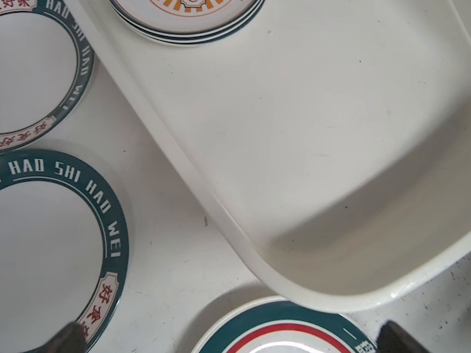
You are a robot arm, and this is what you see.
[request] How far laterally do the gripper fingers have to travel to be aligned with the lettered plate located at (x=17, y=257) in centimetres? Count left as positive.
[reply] +17.8
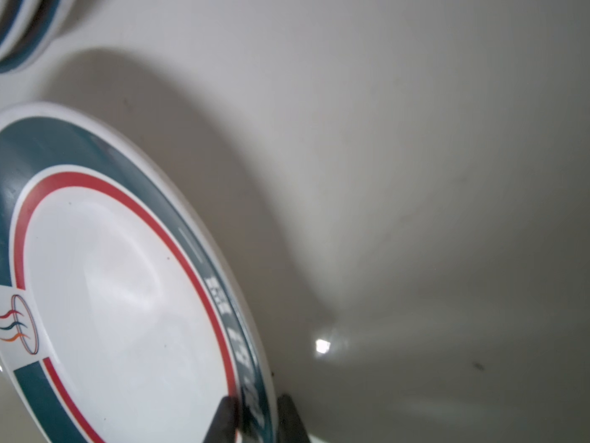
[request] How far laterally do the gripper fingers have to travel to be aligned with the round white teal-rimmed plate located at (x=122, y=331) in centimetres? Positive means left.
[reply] +5.4
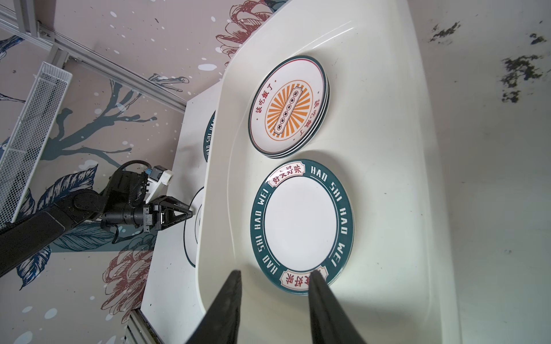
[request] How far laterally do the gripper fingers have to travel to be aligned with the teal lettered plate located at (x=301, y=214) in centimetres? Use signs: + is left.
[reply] -4.5
